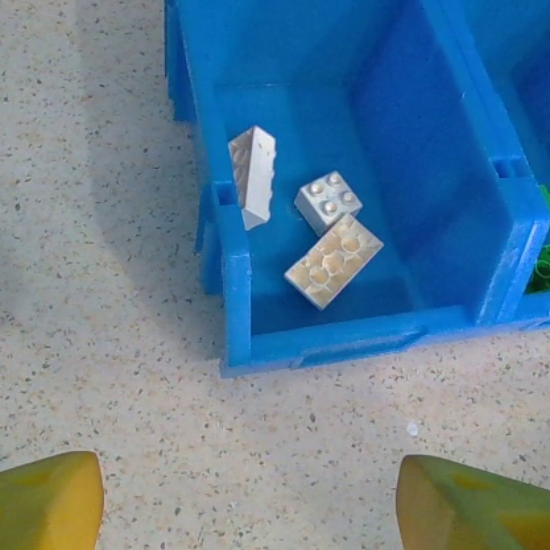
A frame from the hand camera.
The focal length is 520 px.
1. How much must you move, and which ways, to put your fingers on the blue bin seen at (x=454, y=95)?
right 110 millimetres, then up 43 millimetres, then forward 231 millimetres
